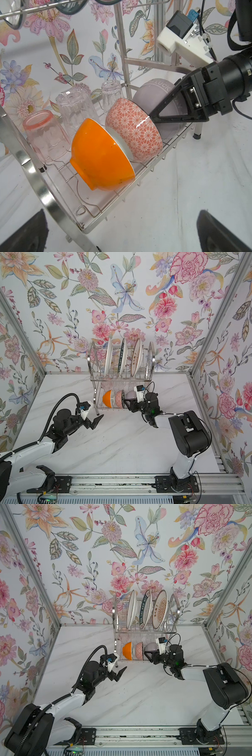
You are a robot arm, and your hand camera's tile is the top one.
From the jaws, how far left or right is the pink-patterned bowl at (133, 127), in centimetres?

right: 1.9 centimetres

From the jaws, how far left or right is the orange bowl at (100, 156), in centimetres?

left: 2.8 centimetres

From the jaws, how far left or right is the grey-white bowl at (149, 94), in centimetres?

right: 5.1 centimetres

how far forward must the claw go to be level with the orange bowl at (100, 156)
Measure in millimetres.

112 millimetres

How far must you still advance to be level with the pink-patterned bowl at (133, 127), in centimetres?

14.5 centimetres

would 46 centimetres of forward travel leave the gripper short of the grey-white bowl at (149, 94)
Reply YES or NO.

NO

